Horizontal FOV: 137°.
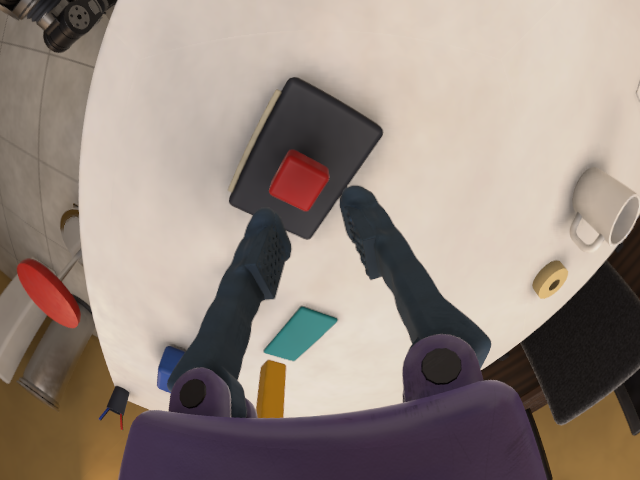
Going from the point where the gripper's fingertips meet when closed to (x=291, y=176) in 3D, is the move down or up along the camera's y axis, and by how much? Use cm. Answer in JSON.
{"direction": "up", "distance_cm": 3.6}

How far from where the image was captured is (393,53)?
178 mm

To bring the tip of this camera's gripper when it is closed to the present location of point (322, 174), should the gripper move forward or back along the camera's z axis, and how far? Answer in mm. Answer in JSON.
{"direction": "forward", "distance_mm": 50}

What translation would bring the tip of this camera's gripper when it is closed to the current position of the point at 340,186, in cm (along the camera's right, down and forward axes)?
(2.1, -3.8, 9.4)

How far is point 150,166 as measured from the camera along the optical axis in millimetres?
228

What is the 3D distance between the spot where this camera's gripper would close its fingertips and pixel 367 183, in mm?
132

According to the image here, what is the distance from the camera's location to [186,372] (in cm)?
6.5

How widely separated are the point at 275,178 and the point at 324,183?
0.04 metres

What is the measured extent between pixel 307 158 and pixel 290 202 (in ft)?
0.12

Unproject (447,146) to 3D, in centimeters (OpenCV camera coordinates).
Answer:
(12.2, -9.0, 22.6)

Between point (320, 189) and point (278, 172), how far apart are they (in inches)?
1.29

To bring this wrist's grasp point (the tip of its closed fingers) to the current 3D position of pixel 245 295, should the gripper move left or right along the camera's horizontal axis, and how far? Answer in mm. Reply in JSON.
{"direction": "left", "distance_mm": 26}

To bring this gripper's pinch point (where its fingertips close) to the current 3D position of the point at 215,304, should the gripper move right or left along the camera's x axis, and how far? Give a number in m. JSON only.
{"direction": "left", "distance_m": 0.035}

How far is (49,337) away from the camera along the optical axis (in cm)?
113.9

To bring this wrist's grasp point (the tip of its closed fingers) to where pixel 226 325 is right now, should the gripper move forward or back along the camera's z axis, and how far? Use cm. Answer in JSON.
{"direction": "back", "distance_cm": 5.2}

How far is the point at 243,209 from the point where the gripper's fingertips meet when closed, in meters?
0.13

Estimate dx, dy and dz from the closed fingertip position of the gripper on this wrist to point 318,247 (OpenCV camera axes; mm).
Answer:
(1, 17, 157)

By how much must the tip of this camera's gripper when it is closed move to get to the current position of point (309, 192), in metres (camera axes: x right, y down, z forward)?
(-0.005, -0.026, 0.057)

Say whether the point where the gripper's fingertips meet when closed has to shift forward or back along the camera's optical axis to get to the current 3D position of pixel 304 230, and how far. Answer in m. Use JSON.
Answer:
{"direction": "forward", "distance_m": 0.120}

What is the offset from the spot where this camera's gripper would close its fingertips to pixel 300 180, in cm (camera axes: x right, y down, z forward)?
(-1.1, -3.3, 5.1)
